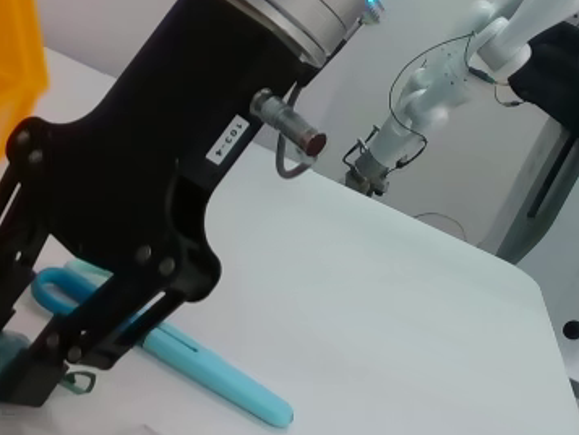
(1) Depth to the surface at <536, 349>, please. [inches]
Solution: roughly 24.1 in
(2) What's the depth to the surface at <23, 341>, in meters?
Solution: roughly 0.361 m
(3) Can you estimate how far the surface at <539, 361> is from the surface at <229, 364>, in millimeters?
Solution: roughly 250 mm
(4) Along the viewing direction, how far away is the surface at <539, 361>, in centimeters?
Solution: roughly 59.7 cm
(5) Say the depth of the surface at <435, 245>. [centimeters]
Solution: roughly 72.3 cm
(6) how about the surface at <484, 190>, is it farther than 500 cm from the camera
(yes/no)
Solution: no
